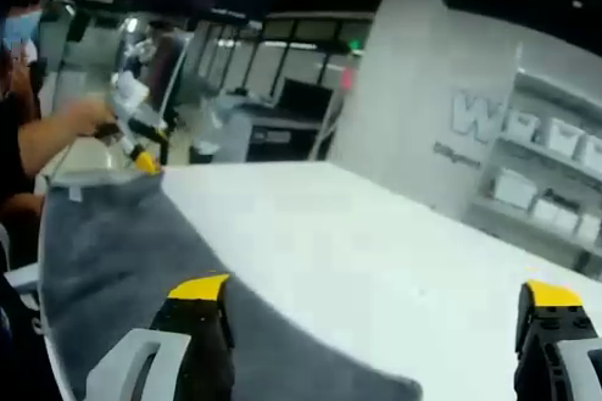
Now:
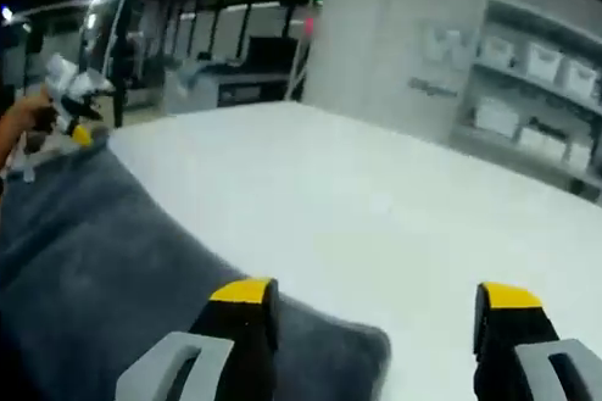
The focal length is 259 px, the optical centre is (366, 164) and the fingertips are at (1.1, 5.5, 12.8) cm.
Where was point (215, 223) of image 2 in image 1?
[266, 278]
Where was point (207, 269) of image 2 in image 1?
[280, 330]
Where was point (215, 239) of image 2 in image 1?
[273, 296]
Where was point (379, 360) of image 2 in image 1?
out of view
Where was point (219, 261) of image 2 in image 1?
[286, 319]
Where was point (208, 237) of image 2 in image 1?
[266, 292]
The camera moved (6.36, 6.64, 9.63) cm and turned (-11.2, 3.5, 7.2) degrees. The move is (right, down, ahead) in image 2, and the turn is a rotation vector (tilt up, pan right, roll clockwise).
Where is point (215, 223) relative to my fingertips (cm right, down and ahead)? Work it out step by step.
Match in image 1: (266, 278)
Lens distortion: too large to triangulate
Depth by eye ≈ 28.3 cm
Right of the camera ≈ -19.3 cm
Down from the camera ≈ 7.5 cm
Offset = (right, down, depth) − fingertips = (-19.3, 7.5, 28.3) − (1.1, 5.5, 12.8) = (-20.4, 2.0, 15.5) cm
Is that point where the fingertips would close? no
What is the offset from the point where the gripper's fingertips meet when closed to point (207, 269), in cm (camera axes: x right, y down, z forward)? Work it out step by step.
Match in image 1: (280, 330)
Lens distortion: too large to triangulate
Depth by eye ≈ 20.8 cm
Right of the camera ≈ -15.9 cm
Down from the camera ≈ 10.5 cm
Offset = (right, down, depth) − fingertips = (-15.9, 10.5, 20.8) − (1.1, 5.5, 12.8) = (-17.0, 5.0, 8.0) cm
Is that point where the fingertips would close? no
